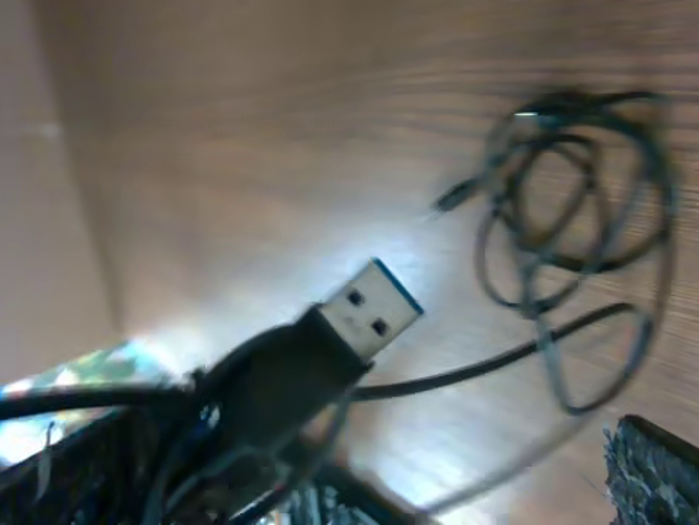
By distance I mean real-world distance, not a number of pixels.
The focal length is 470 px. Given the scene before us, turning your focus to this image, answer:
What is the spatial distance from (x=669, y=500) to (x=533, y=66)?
0.644 feet

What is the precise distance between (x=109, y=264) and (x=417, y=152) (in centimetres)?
76.0

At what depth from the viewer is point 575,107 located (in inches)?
8.08

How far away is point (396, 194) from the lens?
0.997 feet

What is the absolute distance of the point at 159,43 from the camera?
1.602 ft

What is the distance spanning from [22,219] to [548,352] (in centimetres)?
86.7

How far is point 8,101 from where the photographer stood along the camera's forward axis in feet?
2.543

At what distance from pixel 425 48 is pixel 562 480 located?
261 mm

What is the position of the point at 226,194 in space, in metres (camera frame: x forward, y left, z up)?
(0.475, 0.120, 0.066)

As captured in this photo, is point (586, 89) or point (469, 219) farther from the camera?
point (469, 219)

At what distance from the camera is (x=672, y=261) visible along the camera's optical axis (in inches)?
7.60

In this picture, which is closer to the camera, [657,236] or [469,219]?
[657,236]

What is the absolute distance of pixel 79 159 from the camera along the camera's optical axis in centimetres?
82.2

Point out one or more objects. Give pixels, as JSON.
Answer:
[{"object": "plug", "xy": [364, 309]}]

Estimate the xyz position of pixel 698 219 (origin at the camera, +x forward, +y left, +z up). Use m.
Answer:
(0.181, -0.143, 0.018)

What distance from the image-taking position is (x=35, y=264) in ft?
2.767

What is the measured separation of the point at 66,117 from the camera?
31.59 inches

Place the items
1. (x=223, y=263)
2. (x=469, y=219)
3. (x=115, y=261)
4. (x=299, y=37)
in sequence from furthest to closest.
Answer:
(x=115, y=261)
(x=223, y=263)
(x=299, y=37)
(x=469, y=219)
